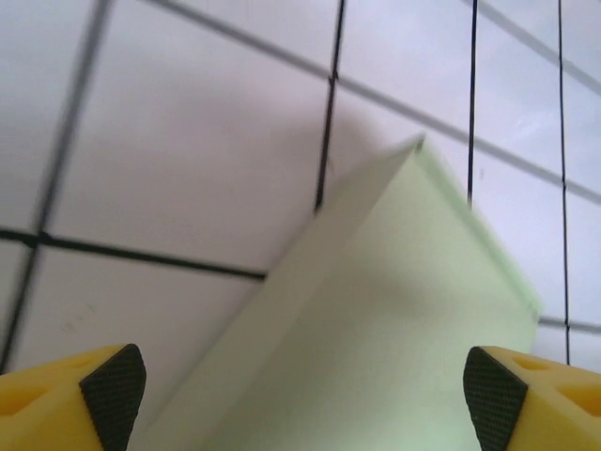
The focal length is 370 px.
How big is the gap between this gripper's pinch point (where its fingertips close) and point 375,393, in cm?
4.2

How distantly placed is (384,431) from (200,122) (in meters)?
0.131

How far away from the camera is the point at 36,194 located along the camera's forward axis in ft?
0.390

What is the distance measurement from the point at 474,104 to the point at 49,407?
0.822 feet

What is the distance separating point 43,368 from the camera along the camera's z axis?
77 mm

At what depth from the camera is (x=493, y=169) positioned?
0.756ft

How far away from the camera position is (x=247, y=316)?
13.9cm

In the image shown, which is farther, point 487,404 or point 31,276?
point 31,276

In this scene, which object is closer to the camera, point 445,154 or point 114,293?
point 114,293

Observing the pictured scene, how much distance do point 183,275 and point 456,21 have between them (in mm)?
227

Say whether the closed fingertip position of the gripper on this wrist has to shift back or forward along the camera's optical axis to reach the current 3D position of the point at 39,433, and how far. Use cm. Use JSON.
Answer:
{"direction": "back", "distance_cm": 3.4}

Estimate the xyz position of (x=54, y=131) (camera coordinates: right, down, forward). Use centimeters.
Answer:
(-8.2, -3.2, 12.4)

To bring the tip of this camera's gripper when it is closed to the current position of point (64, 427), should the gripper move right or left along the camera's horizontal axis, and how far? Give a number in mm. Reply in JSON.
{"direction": "left", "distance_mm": 43}

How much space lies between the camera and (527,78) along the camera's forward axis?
0.262 m

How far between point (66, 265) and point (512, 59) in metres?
0.293

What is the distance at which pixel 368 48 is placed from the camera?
195 millimetres

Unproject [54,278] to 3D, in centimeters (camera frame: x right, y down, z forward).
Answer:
(-7.9, 1.6, 11.8)

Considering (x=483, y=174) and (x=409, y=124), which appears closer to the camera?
(x=409, y=124)

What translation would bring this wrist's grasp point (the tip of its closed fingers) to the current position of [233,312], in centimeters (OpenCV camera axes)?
(-2.7, -0.1, 5.0)

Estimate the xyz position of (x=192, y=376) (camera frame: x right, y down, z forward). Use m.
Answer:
(-0.038, 0.053, 0.132)

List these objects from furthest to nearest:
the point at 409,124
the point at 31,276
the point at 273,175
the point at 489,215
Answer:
the point at 489,215 > the point at 409,124 > the point at 273,175 > the point at 31,276

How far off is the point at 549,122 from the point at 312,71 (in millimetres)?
200

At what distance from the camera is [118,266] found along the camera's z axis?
127 mm

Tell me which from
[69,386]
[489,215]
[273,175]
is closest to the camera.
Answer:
[69,386]

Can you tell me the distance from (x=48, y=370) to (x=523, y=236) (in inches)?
10.02

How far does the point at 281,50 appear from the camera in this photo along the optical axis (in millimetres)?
169

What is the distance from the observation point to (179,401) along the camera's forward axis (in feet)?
0.410
